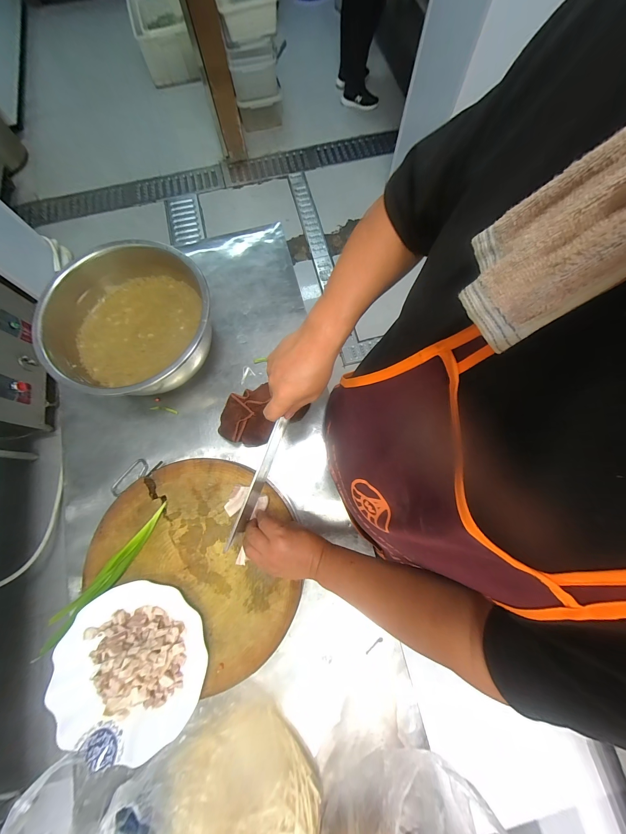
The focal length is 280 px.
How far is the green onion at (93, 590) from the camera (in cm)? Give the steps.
Endpoints: (165, 500), (35, 660)
True span ≈ 33.7 cm
Apparent span = √((165 - 35)² + (660 - 500)²) = 206 px
Distance from the camera = focal length · true span / apparent span = 280 · 33.7 / 206 = 45.8 cm
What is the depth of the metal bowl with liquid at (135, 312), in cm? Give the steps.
Endpoints: (32, 324), (211, 324)
True span ≈ 37.8 cm
Apparent span = 211 - 32 = 179 px
Distance from the camera = focal length · true span / apparent span = 280 · 37.8 / 179 = 59.1 cm
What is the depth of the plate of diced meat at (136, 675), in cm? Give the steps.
Endpoints: (133, 581), (132, 768)
True span ≈ 27.8 cm
Apparent span = √((133 - 132)² + (768 - 581)²) = 187 px
Distance from the camera = focal length · true span / apparent span = 280 · 27.8 / 187 = 41.6 cm
